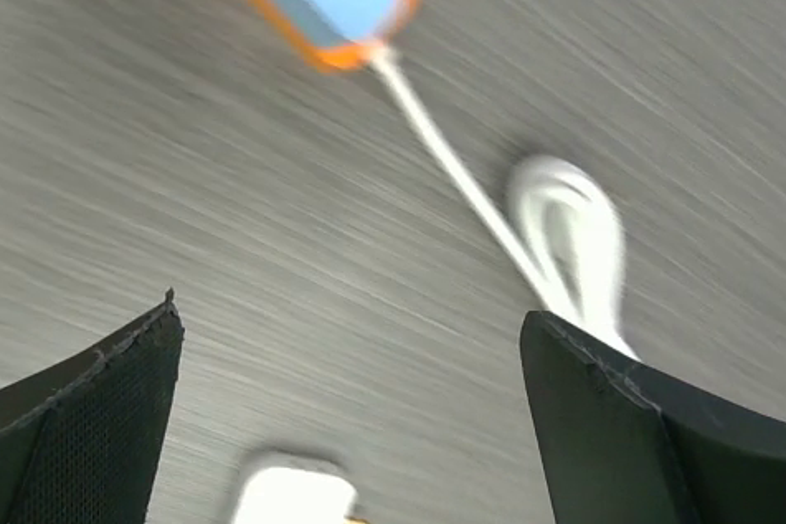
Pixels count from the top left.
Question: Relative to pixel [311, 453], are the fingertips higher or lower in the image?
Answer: higher

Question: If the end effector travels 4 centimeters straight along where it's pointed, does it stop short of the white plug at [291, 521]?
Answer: no

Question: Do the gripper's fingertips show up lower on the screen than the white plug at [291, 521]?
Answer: no

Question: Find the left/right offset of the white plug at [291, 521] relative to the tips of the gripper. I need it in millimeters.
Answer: left: 36 millimeters

